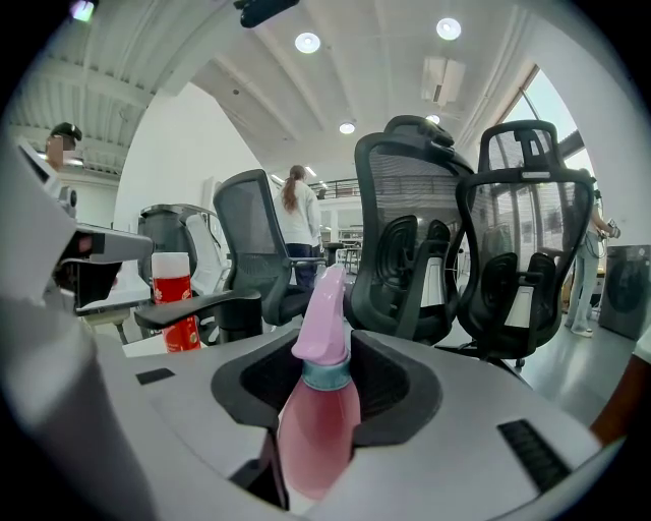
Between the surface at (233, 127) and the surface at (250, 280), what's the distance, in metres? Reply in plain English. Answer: From the surface at (233, 127) to the surface at (250, 280) it is 3.745 m.
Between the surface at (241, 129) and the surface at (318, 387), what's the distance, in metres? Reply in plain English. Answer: From the surface at (241, 129) to the surface at (318, 387) it is 6.871 m.
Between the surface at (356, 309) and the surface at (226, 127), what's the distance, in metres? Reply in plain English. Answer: From the surface at (356, 309) to the surface at (226, 127) it is 3.951 m.
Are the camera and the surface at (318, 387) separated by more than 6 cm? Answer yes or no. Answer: yes
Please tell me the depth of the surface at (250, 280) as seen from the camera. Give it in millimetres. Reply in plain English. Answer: The range from the camera to the surface at (250, 280) is 736 mm.
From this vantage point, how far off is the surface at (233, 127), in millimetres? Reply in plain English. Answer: Seen from the camera, the surface at (233, 127) lies at a depth of 2439 mm.
